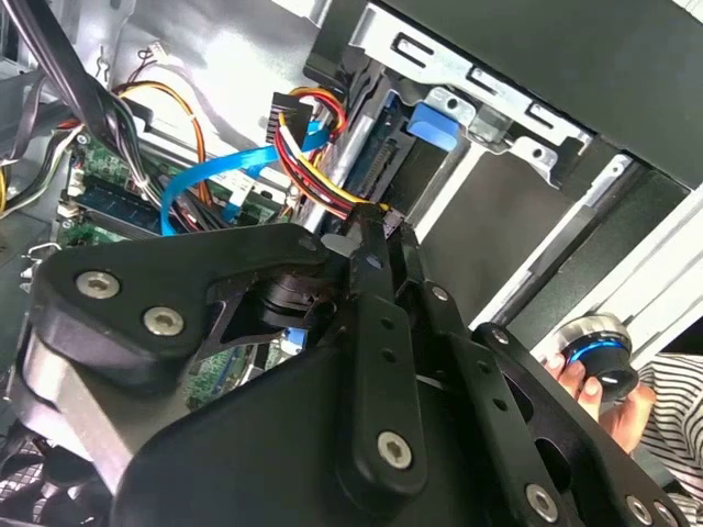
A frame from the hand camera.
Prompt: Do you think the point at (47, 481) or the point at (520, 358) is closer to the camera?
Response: the point at (520, 358)

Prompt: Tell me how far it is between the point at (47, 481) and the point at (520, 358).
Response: around 14.4 inches

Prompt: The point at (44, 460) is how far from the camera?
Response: around 12.8 inches

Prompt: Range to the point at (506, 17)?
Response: around 4.5 inches

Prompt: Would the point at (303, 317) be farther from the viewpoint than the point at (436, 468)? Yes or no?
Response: yes

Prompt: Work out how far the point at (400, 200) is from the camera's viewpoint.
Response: around 6.5 inches

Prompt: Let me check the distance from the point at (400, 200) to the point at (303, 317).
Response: around 2.9 inches

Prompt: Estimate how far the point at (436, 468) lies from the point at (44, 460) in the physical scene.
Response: around 14.6 inches

